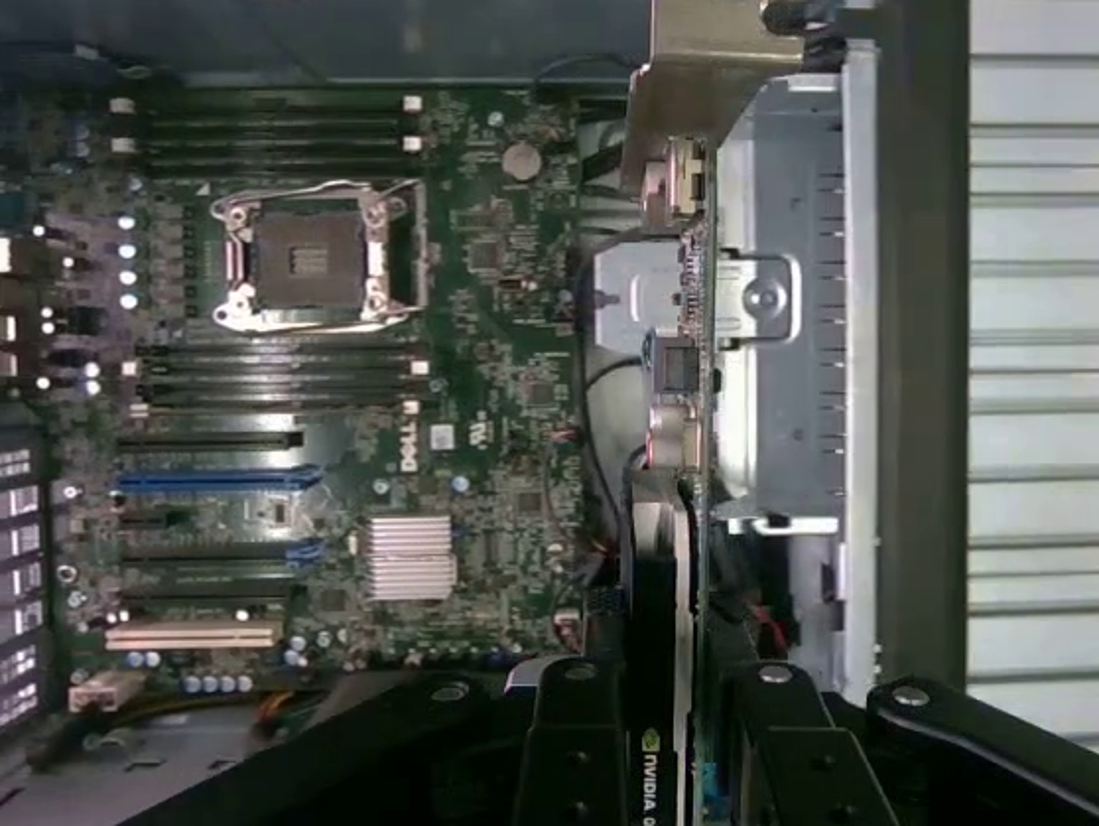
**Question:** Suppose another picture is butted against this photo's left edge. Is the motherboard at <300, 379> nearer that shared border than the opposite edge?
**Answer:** Yes

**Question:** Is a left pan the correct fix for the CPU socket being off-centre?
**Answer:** Yes

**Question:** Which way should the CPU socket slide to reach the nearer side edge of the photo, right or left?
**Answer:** Left

